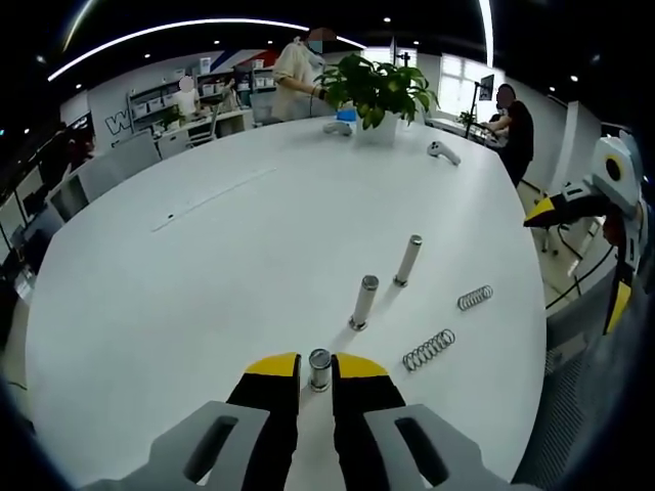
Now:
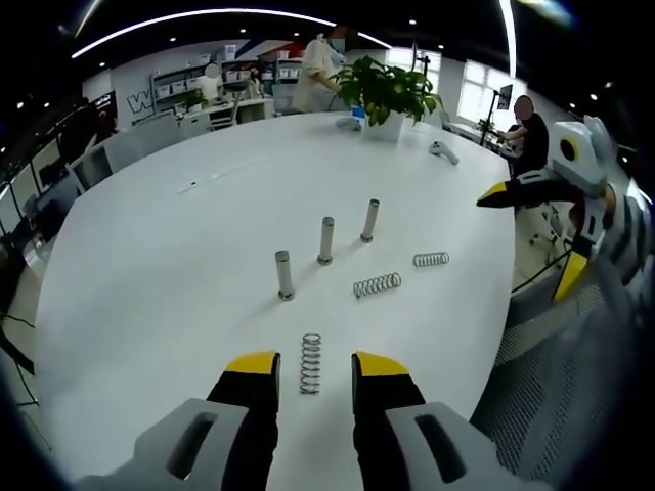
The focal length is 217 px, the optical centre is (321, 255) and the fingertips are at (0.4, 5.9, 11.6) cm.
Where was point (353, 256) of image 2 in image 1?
[391, 308]
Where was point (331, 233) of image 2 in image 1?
[371, 297]
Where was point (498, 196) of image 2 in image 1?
[545, 216]
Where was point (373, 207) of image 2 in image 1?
[413, 245]
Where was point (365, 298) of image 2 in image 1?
[419, 368]
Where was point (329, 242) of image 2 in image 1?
[368, 306]
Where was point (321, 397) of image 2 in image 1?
out of view
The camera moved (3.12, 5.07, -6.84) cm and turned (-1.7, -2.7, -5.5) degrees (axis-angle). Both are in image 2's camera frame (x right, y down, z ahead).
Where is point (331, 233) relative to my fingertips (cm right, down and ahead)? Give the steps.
Same point in image 1: (371, 297)
Lens distortion: small
With the camera's turn undone = (371, 297) rotated by (1.7, 2.7, 5.5) degrees = (378, 296)
Parallax in y = 296 − 233 = 63 px
Pixels from centre = 296 − 255 = 41 px
Depth = (focal length × move down − pixels from centre × move ahead) ÷ parallax = (217 × 5.07 − 41 × (-6.84)) ÷ 63 = (1100.19 − (-280.44)) ÷ 63 = 1380.63 ÷ 63 = 21.9 cm
Right of the camera = (x − centre x) × depth ÷ focal length = (331 − 321) × 21.9 ÷ 217 = 1.0 cm
Down from the camera = (y − centre y) × depth ÷ focal length = (233 − 255) × 21.9 ÷ 217 = -2.2 cm
Offset = (right, down, depth) − fingertips = (1.0, -2.2, 21.9) − (0.4, 5.9, 11.6) = (0.6, -8.1, 10.3) cm
Between the fingers? no
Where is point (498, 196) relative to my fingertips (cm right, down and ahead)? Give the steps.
Same point in image 1: (545, 216)
Lens distortion: too large to triangulate
Estimated depth ≈ 19.2 cm
Right of the camera ≈ 21.7 cm
Down from the camera ≈ -7.2 cm
Offset = (right, down, depth) − fingertips = (21.7, -7.2, 19.2) − (0.4, 5.9, 11.6) = (21.3, -13.1, 7.6) cm
Between the fingers? no
